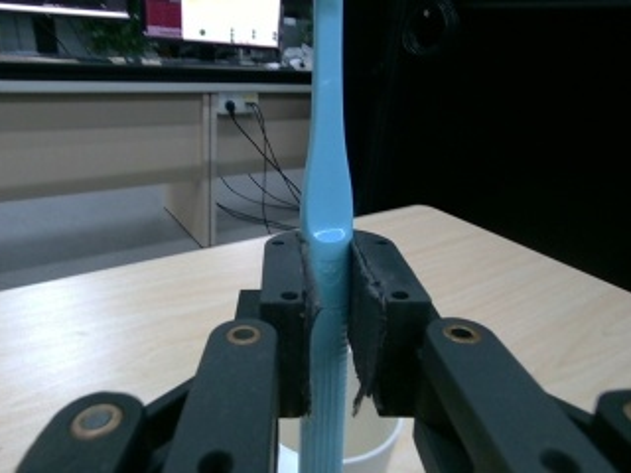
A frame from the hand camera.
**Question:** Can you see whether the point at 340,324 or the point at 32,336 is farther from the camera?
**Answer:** point at 32,336

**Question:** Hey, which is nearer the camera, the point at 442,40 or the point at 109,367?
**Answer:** point at 109,367

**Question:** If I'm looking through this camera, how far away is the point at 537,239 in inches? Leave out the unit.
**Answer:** 44.4

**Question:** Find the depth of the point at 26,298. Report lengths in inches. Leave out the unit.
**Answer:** 15.4

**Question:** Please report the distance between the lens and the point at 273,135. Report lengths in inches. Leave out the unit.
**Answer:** 68.2

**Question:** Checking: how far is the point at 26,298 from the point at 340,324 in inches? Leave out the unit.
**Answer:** 16.1

